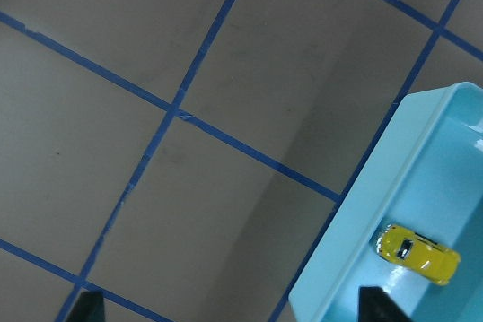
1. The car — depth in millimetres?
499 millimeters
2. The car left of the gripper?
no
